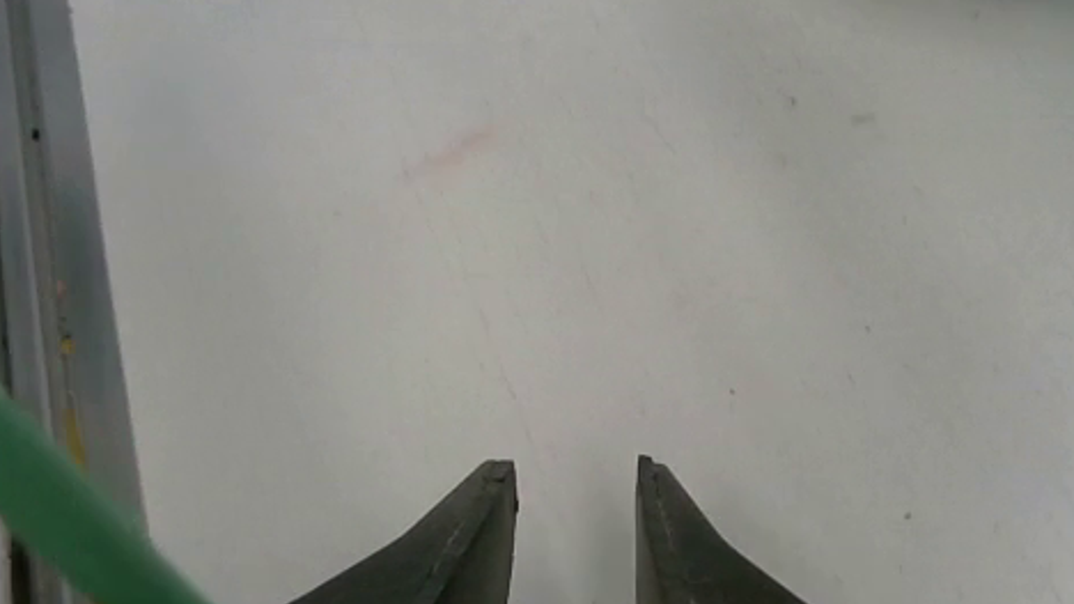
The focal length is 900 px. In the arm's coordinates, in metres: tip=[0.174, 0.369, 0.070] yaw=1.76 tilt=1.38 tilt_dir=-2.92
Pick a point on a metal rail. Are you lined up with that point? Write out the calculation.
Metal rail: pixel (12, 168)
Spot straight below the gripper: (612, 570)
Error right in the picture ~ -0.201 m
Error up in the picture ~ 0.141 m
Picture right, in the arm's axes = (cos(yaw), sin(yaw)) = (cos(1.76), sin(1.76)) = (-0.188, 0.982)
Picture up, in the arm's axes = (-sin(yaw), cos(yaw)) = (-0.982, -0.188)
Move = error right * picture right + error up * picture up = -0.201 * (-0.188, 0.982) + 0.141 * (-0.982, -0.188) = (-0.101, -0.224) m
New position = tip + move = (0.174, 0.369) + (-0.101, -0.224) = (0.073, 0.145) m
Length of the move = sqrt((-0.101)**2 + (-0.224)**2) = 0.246 m
Lined up (within 0.02 m)? 0.246 >= 0.02, so no
